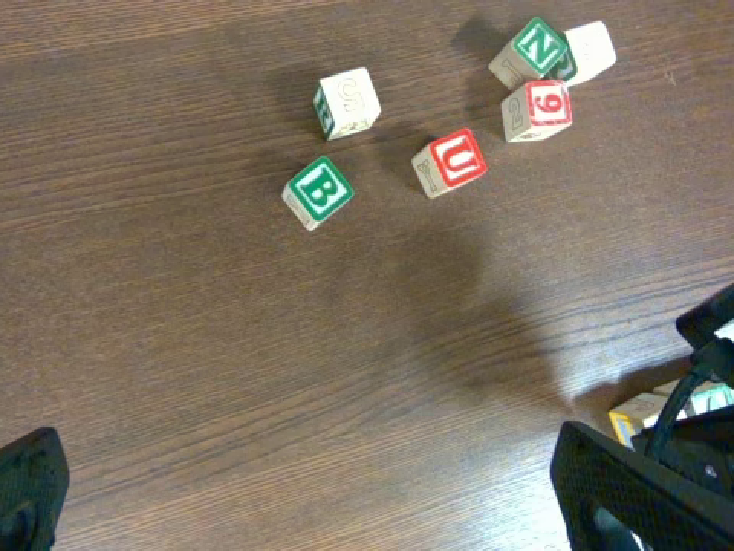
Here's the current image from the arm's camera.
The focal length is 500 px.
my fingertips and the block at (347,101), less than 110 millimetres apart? no
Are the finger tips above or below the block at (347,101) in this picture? below
